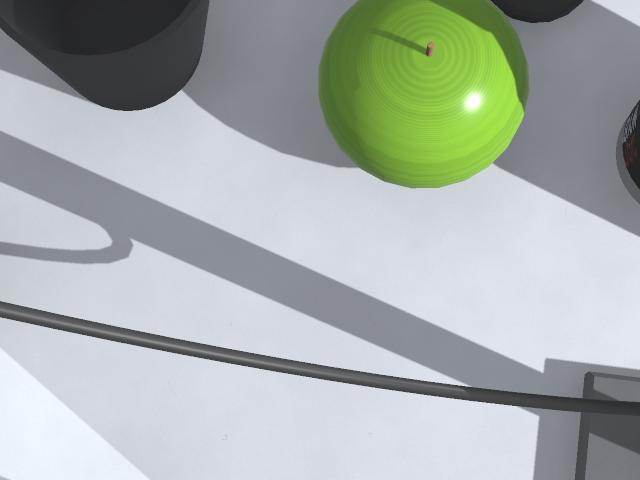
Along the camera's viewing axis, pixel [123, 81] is 588 millimetres out.
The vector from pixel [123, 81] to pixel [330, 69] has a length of 79 millimetres.
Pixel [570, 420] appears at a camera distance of 630 millimetres.
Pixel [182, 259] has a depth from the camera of 644 millimetres.
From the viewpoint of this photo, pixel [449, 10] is 587 millimetres away.
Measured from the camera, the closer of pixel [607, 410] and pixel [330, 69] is pixel [607, 410].
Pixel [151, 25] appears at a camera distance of 659 millimetres.
